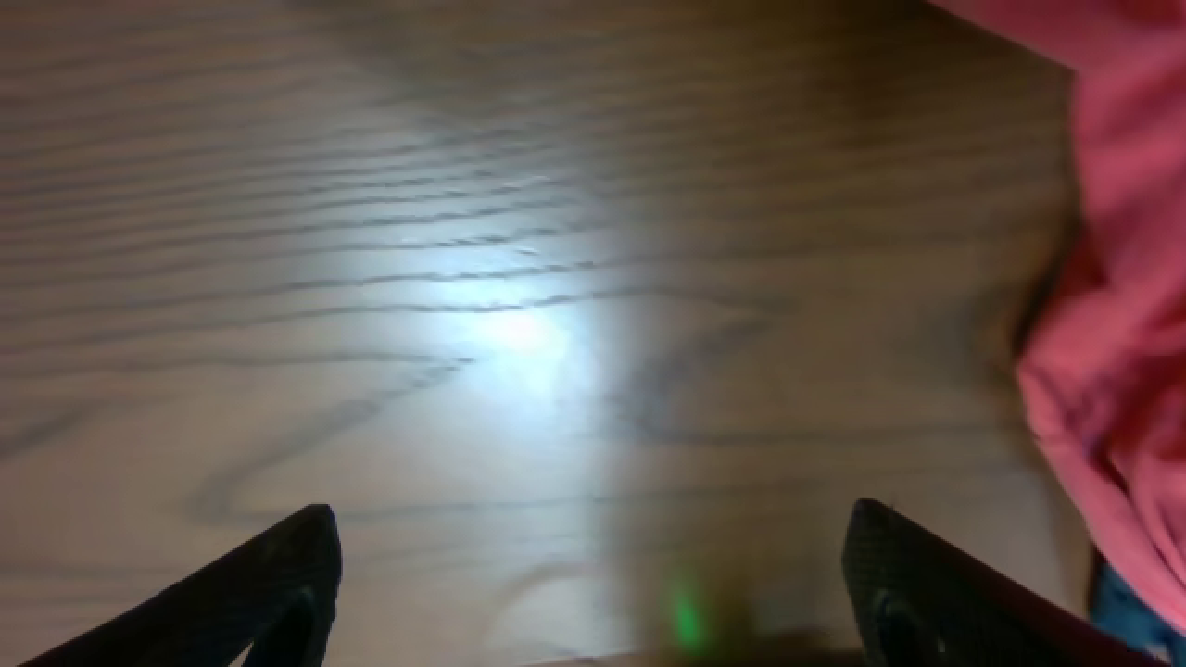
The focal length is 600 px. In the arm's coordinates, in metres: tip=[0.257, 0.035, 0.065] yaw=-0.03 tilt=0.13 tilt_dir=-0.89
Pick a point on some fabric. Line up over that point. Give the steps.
Fabric: at (1101, 367)
Spot straight below the gripper: (564, 311)
Offset right in the picture ≈ 0.155 m
Offset up in the picture ≈ -0.017 m
Picture right, in the arm's axes = (cos(yaw), sin(yaw)) = (cos(-0.03), sin(-0.03)) = (1.000, -0.030)
Picture up, in the arm's axes = (-sin(yaw), cos(yaw)) = (0.030, 1.000)
Move = offset right × picture right + offset up × picture up = 0.155 × (1.000, -0.030) + (-0.017) × (0.030, 1.000) = (0.154, -0.022) m
Goal = tip + move = (0.257, 0.035) + (0.154, -0.022) = (0.411, 0.013) m
Length of the move = √(0.154² + (-0.022)²) = 0.156 m
Lined up already (within 0.02 m)? 0.156 ≥ 0.02, so no
